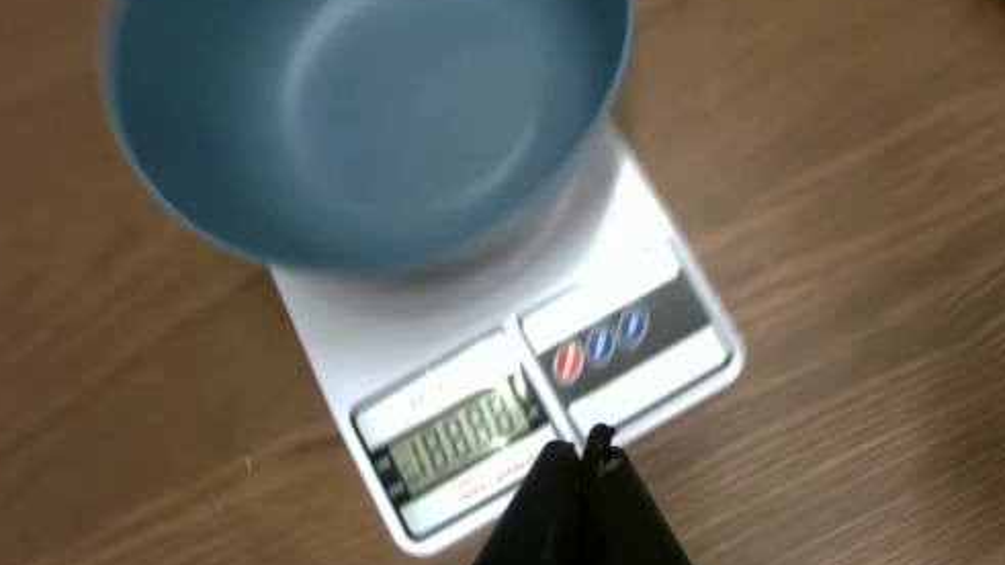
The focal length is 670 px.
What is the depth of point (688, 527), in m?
0.260
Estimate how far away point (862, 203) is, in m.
0.289
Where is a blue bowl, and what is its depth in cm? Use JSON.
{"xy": [373, 23], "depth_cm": 27.5}
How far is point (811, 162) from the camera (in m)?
0.295
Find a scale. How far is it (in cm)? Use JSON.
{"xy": [574, 334], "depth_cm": 26.1}
